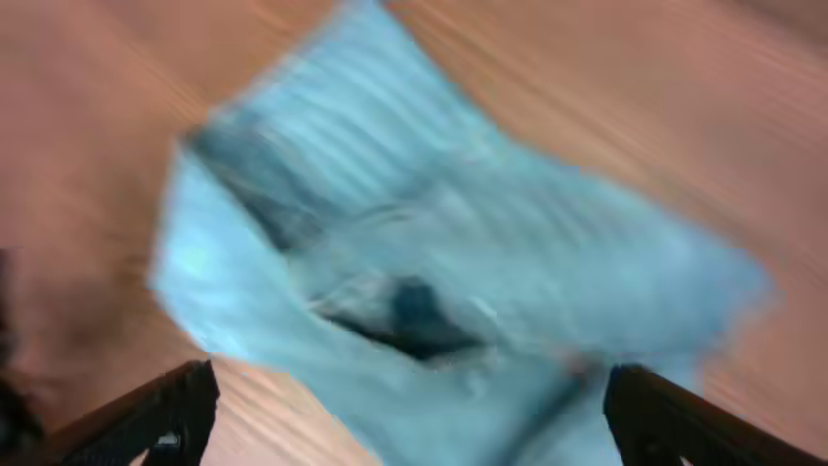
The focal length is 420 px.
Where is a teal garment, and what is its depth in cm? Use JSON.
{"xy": [357, 192], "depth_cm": 40.8}
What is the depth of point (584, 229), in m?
0.37
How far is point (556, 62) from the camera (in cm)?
39.4
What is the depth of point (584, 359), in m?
0.36
